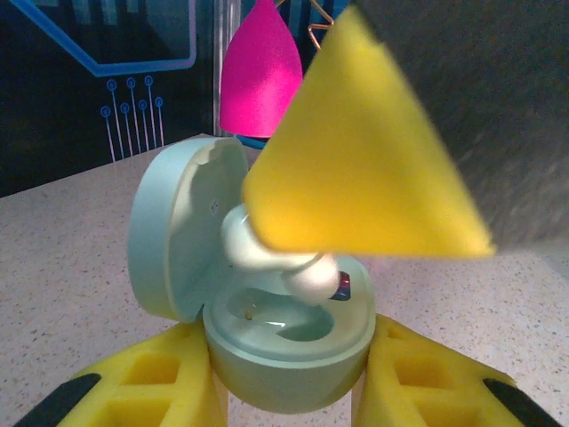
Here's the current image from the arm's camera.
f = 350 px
Range to the charging case seen at (284, 351) in centimetres? Just the number. Answer: 6.3
Range to the spot at (548, 324) in centimetres? Just the number. Answer: 34.7
Range to the spot at (234, 129) in centimetres? Just the number. Answer: 32.8
Range to the spot at (128, 118) in centimetres? Just the number. Answer: 59.9
